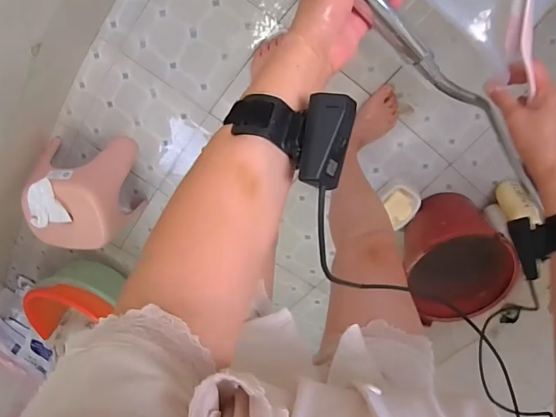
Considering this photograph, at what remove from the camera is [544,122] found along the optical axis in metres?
0.40

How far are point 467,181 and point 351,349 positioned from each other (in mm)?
839

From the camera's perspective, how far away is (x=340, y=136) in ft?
1.03

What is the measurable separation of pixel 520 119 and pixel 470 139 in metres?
0.75

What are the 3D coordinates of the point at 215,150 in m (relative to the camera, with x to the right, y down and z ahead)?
(-0.046, -0.042, 0.316)

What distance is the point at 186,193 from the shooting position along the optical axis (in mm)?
298

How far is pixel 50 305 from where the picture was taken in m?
1.27

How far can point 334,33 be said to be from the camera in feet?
1.16

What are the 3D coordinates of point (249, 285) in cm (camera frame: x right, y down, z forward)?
(-2.1, 5.6, 31.3)

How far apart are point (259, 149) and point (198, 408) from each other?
0.19 meters

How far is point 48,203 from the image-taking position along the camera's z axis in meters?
1.02

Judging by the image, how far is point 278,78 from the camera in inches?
13.18

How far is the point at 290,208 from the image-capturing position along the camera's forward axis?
1.27 m

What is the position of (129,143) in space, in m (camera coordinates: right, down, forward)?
(-0.433, -0.183, 1.199)

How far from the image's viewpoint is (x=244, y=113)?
0.33m

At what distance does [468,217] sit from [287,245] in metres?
0.55
